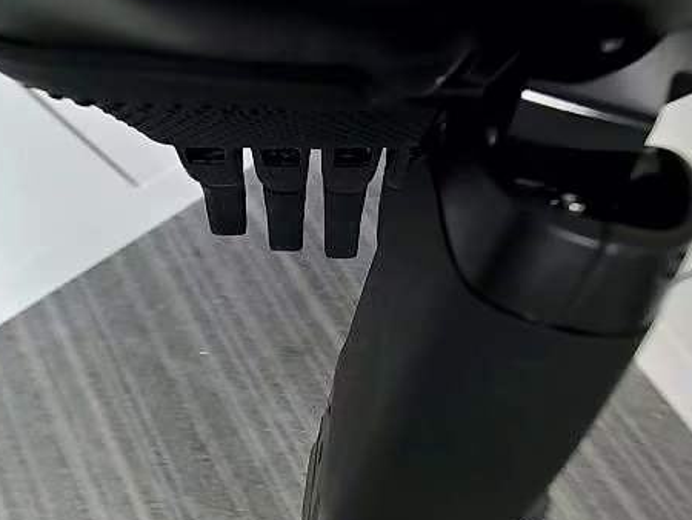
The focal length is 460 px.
Input: i need the depth for pixel <140, 313>
A rough figure will do.
Output: 60cm
Input: How far apart are pixel <540, 330> and pixel <54, 336> in real space, point to point? A rough figure will do.
Output: 67cm
Input: If you measured from the camera, would pixel <574, 260> or pixel <260, 471> be closer?
Output: pixel <574, 260>
Input: How far does the camera sit from pixel <571, 496>? A rough figure will do.
Output: 55cm
Input: What's the z-distance of pixel <191, 368> from the camera? A rough figure will do.
Output: 58cm
Input: How long would a straight line from pixel <574, 260> to pixel <571, 496> be? A rough figure will do.
Output: 61cm
Input: how far away is pixel <540, 330> from the camera in this shot
A rough figure will do.
Output: 6cm
Input: does pixel <54, 336> exceed 100cm in distance from the camera
(yes/no)
Output: no
